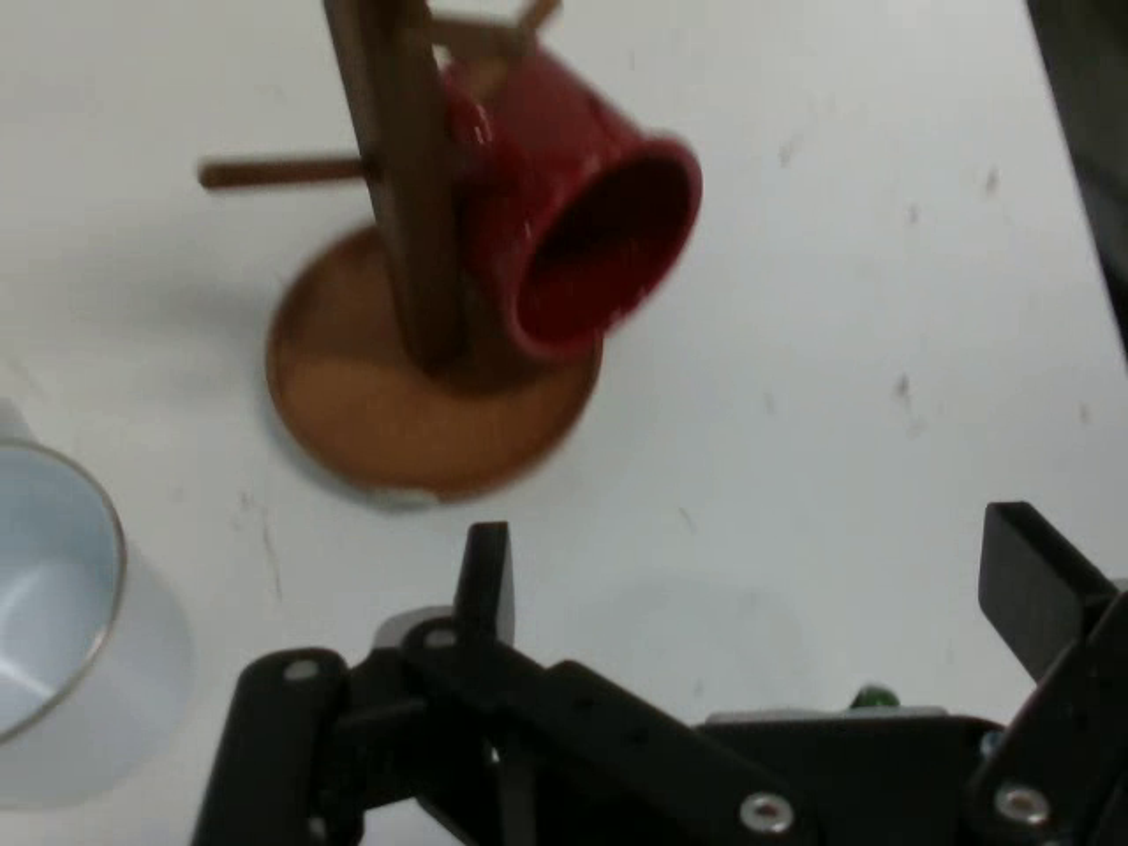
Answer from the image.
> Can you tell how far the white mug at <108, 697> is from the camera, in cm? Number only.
35
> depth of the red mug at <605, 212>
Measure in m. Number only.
0.45
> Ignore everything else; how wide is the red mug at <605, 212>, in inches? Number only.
4
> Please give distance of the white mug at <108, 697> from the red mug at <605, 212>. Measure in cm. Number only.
26
